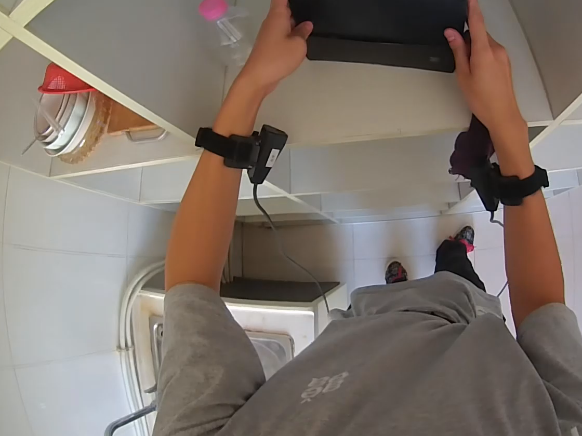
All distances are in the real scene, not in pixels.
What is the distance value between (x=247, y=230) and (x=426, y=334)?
1323 mm

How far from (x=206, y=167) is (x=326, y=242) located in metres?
1.229

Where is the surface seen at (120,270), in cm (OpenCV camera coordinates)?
(-52.2, 17.6, 87.7)

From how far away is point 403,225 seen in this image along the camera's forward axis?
1.399m

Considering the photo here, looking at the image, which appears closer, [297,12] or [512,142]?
[512,142]

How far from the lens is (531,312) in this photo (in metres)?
0.301

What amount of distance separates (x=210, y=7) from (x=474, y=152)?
1.212 ft

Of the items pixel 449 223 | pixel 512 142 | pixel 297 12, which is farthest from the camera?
pixel 449 223

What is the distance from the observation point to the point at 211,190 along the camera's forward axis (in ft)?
1.091

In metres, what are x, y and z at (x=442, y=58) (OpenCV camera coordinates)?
(0.181, -0.186, 0.316)

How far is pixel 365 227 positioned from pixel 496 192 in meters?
1.129

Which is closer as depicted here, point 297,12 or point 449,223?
point 297,12

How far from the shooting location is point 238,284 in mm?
1644

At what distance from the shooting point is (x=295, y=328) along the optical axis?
766 mm

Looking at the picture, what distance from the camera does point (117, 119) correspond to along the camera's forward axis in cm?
48.6

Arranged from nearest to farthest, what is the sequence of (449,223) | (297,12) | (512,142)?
(512,142) < (297,12) < (449,223)

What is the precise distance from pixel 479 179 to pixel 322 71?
0.253 m

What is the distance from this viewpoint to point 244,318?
80.7cm

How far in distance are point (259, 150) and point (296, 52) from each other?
0.121 metres

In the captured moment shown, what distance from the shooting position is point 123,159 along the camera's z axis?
1.694ft

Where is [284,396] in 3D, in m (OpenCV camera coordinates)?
(-0.009, 0.179, 0.284)

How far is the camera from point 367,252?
57.70 inches

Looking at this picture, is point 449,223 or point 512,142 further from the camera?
point 449,223
